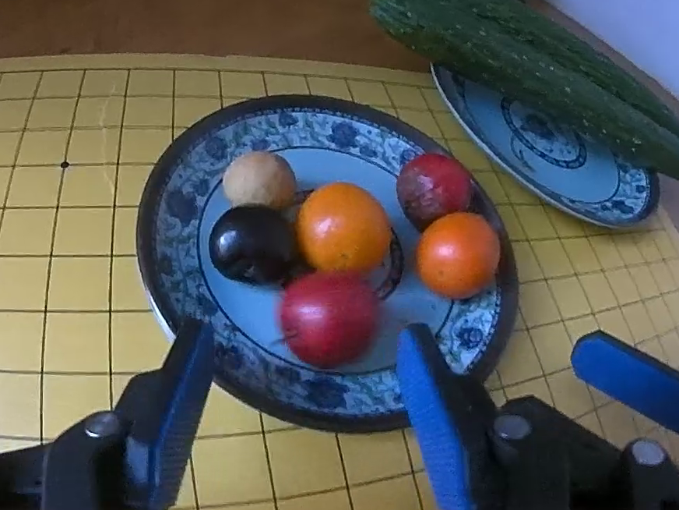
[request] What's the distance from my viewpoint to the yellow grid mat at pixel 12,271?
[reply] Somewhere near 149mm.
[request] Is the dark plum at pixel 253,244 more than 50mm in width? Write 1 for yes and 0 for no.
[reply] 0
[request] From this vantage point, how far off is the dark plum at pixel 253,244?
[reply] It's roughly 150mm from the lens.
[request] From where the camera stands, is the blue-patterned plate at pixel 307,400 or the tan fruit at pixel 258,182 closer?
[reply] It's the blue-patterned plate.
